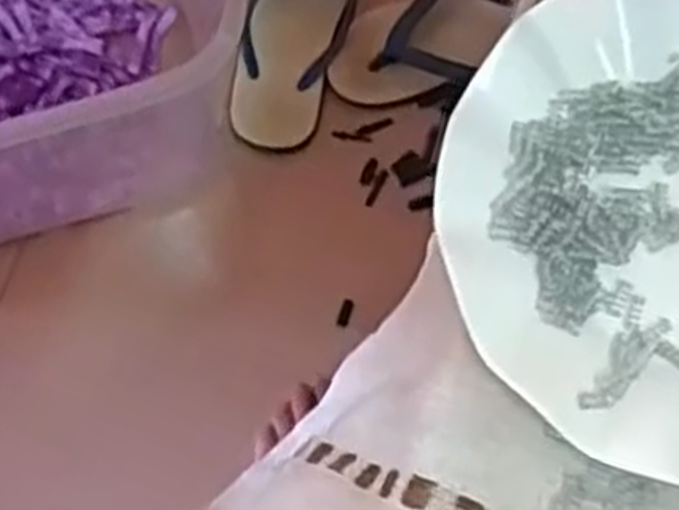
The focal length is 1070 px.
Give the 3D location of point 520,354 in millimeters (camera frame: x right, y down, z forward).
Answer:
(60, 33, 356)

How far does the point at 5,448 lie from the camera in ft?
2.94

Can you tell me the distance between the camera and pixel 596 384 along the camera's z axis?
359 millimetres

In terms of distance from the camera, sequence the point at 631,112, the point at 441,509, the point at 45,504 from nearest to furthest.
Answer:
1. the point at 441,509
2. the point at 631,112
3. the point at 45,504

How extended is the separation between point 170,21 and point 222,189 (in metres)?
0.15

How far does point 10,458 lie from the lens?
0.90 metres

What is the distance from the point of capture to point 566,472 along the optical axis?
363 mm

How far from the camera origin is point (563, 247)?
375 mm

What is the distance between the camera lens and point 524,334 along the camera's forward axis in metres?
0.36

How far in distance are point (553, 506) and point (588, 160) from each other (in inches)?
4.83

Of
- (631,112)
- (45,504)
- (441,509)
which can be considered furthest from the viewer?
(45,504)

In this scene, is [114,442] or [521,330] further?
[114,442]

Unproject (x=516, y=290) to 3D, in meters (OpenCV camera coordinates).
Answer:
(0.061, 0.012, 0.369)

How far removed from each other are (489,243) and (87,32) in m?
0.64

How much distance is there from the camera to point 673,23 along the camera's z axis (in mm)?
401

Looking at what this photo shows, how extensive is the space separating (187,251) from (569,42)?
626mm

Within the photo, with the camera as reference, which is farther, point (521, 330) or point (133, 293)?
point (133, 293)

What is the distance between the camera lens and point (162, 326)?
0.98 m

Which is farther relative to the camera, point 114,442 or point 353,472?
point 114,442

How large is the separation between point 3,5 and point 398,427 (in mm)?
651

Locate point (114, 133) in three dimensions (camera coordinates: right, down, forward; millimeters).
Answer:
(-190, -102, 894)

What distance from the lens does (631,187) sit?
0.39m

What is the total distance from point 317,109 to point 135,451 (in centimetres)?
35.5
